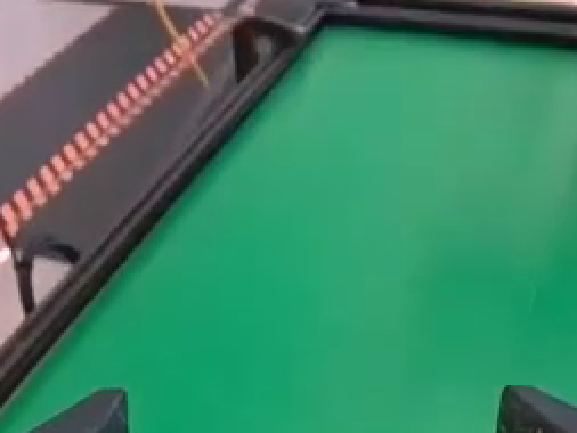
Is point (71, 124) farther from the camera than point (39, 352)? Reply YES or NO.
YES

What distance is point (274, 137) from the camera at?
About 69.7 centimetres

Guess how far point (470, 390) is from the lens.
About 45.0 centimetres

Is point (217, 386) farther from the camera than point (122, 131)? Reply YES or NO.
NO

